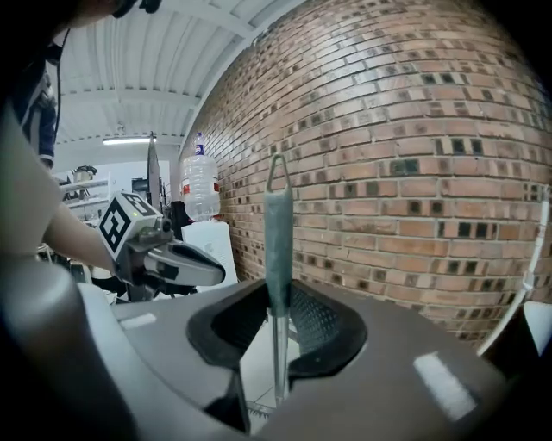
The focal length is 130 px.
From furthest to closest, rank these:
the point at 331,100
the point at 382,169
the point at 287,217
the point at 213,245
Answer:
the point at 213,245, the point at 331,100, the point at 382,169, the point at 287,217

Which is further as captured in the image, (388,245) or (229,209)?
(229,209)

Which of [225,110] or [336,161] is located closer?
[336,161]

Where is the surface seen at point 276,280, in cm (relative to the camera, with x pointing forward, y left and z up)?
(10.0, 0.3, -5.2)

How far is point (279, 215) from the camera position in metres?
0.097

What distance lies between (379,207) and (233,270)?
910 millimetres

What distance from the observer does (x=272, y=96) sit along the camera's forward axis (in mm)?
558

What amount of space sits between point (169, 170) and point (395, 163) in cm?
427.0

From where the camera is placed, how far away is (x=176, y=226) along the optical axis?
1.026 metres

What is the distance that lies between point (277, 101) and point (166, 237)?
29.96 inches

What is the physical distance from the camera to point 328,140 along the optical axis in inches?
16.93

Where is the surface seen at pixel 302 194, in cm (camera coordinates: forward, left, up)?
(54.7, -9.7, 9.8)

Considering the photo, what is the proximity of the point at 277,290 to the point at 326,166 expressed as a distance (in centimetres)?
47.2

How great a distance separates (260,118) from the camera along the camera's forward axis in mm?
648

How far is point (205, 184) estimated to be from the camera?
76.1cm

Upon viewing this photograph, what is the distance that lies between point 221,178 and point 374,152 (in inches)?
43.56

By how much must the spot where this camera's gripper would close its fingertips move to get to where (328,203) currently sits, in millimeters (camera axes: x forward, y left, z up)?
(369, -191, 104)

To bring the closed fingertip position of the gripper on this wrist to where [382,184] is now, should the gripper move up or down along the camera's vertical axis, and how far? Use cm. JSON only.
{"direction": "up", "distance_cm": 15.4}

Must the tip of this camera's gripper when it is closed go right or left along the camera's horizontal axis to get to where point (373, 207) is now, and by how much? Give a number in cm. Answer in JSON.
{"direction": "right", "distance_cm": 30.8}

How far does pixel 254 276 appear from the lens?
3.046 feet

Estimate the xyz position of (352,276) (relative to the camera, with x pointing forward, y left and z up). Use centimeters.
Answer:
(44.1, -28.1, -23.1)

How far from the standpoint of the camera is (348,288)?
455 mm

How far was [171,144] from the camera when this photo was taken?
2.485m

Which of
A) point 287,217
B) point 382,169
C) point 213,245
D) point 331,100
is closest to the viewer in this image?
point 287,217

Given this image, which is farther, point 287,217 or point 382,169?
point 382,169

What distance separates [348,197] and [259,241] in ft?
1.902

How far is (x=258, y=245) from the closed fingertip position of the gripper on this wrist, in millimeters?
742
